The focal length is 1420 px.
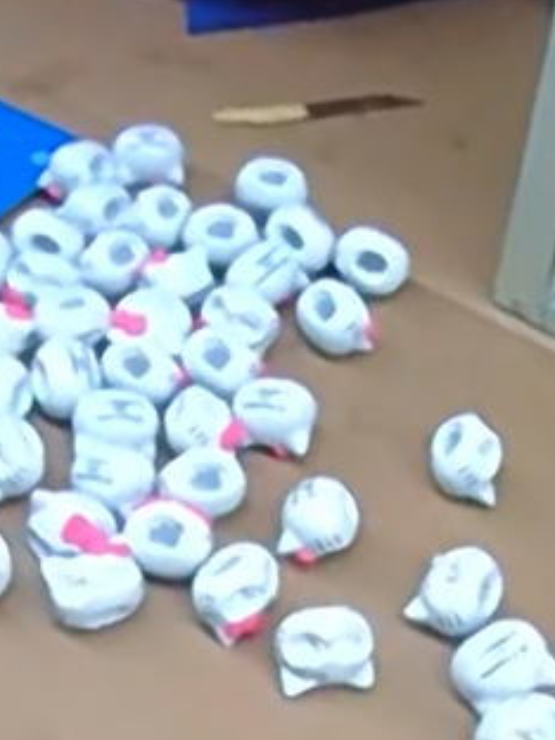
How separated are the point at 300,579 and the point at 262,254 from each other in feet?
0.423

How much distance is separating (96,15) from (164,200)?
147 millimetres

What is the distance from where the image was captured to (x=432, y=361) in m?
0.481

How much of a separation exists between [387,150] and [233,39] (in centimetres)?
9.2

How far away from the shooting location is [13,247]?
1.600 feet

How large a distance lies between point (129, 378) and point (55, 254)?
2.55 inches

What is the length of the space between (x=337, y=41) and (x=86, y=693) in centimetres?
33.2

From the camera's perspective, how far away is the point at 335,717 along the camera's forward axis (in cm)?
38.1

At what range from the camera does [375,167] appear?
1.865 ft

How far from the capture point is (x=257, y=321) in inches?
18.55

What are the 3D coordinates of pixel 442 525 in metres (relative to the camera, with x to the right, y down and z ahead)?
(0.050, 0.048, 0.435)

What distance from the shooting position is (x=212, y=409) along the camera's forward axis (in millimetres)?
438

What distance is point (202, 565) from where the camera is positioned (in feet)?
1.300

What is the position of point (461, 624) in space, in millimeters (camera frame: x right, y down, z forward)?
(51, 70, 390)

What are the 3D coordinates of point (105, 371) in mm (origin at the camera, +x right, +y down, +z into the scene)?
(-54, 0, 449)

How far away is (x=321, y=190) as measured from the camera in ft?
1.839

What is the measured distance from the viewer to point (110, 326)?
0.461m
